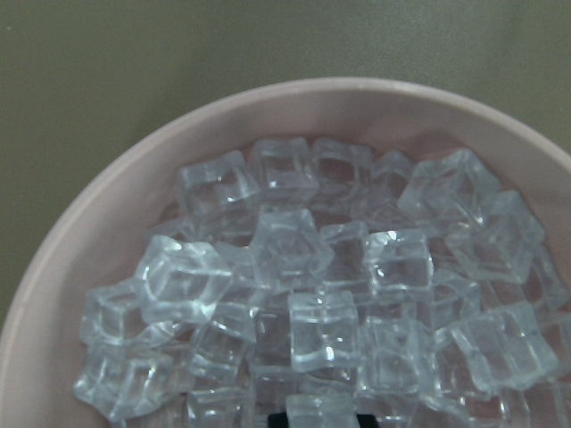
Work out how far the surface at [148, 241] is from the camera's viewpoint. 0.151 meters
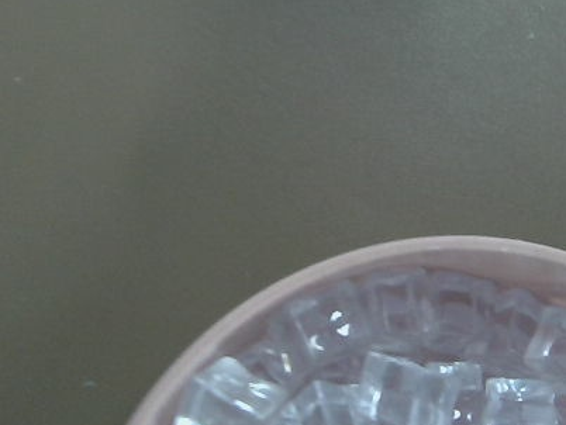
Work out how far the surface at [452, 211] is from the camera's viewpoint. 0.265 meters
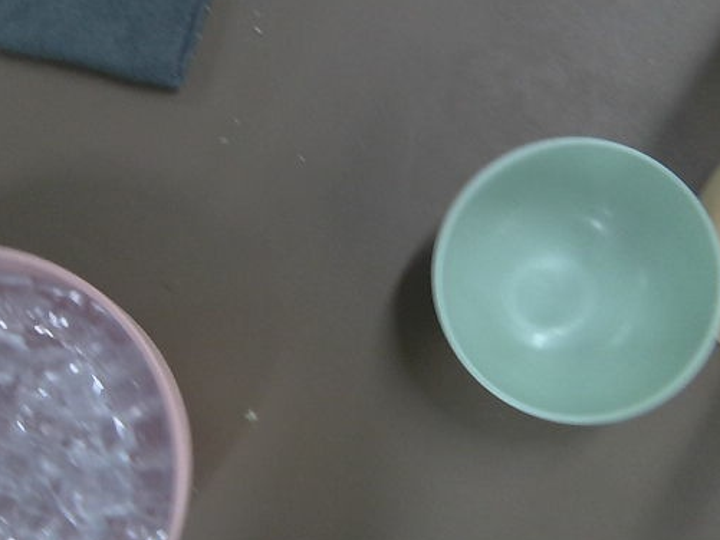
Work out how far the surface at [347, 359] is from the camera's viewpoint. 0.365 meters
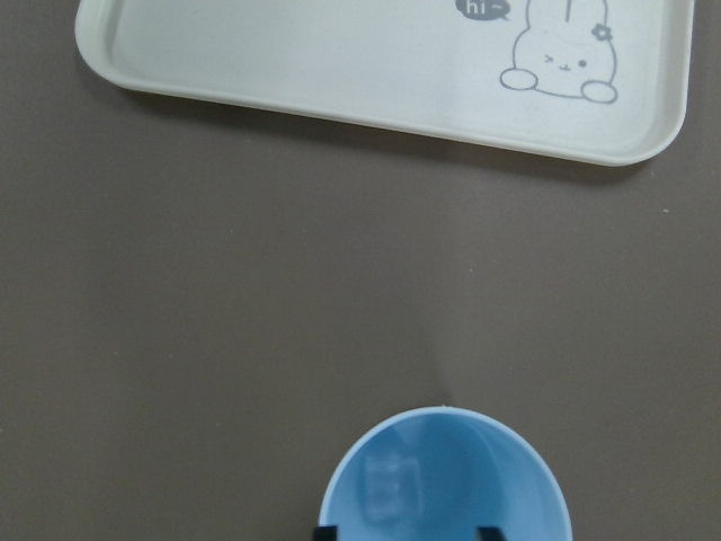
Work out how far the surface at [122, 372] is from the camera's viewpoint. 0.246 meters
